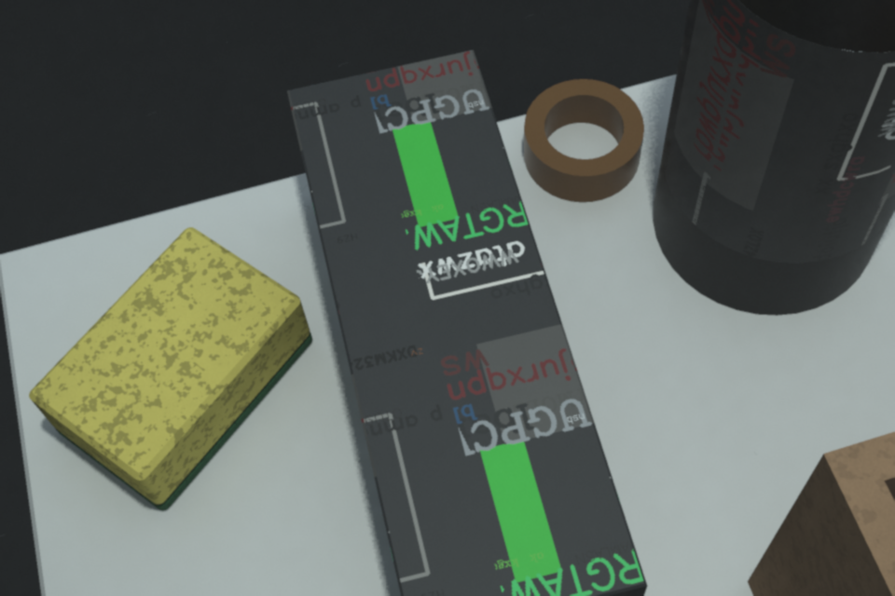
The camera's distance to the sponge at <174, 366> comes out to 439 millimeters.
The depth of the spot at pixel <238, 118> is 1356 millimeters.
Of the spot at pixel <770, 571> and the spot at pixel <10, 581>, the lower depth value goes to the spot at pixel <770, 571>.
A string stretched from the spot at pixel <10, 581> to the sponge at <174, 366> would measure 777 millimeters.
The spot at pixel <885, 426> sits 453 millimeters from the camera.
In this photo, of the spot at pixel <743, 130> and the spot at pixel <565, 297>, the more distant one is the spot at pixel <565, 297>.
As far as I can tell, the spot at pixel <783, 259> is 440 millimeters from the camera.
